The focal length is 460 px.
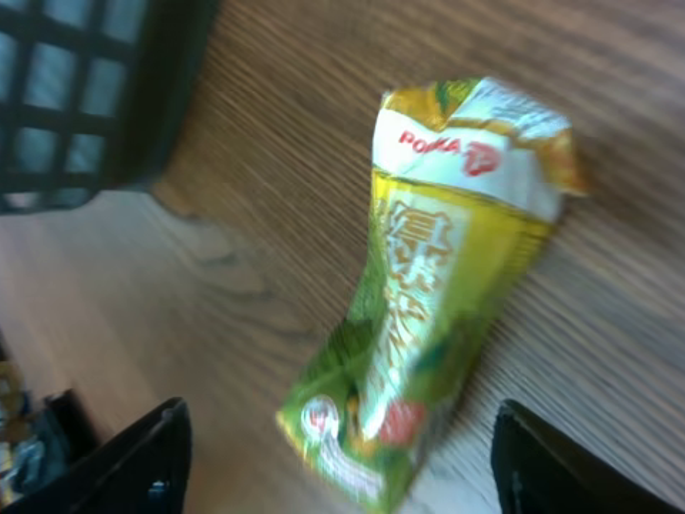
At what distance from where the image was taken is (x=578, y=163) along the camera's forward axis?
14.8 cm

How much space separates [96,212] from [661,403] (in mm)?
339

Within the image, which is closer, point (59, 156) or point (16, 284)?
point (59, 156)

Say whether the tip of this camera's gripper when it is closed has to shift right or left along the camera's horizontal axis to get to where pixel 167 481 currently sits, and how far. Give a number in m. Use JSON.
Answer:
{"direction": "left", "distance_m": 0.031}

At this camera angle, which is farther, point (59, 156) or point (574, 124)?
point (59, 156)

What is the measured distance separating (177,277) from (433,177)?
19.1 cm

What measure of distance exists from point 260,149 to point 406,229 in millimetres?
117

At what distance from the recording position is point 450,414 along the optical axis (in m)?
0.18

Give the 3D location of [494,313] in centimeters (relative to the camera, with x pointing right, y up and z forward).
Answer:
(5.3, -2.0, 16.2)

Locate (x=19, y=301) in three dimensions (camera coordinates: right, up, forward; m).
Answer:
(-0.295, -0.041, 0.418)

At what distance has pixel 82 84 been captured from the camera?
0.21 m

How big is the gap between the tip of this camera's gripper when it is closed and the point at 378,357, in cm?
5.2

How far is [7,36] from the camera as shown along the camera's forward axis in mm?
176

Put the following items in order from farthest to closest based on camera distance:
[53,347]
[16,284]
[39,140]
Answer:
[16,284] → [53,347] → [39,140]

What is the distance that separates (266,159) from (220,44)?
72 mm

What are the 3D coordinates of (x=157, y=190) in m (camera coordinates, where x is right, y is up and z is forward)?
(-0.114, 0.041, 0.283)

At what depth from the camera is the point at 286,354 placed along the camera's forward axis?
0.23 m

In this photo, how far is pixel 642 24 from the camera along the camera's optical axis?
0.14 meters

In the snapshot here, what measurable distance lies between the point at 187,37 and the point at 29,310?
30.5 centimetres

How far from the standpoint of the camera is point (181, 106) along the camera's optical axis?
261 millimetres

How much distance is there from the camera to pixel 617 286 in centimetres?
14.4

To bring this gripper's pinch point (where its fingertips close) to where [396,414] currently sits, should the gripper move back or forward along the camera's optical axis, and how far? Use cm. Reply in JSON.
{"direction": "forward", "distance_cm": 4.7}

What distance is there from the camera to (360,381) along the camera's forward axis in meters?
0.15

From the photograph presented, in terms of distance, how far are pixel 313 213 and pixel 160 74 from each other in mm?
113

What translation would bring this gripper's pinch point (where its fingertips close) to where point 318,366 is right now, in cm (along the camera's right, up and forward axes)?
(-0.8, -0.7, 8.2)

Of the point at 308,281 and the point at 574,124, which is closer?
the point at 574,124

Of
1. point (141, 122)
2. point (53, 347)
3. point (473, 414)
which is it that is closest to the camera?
point (473, 414)
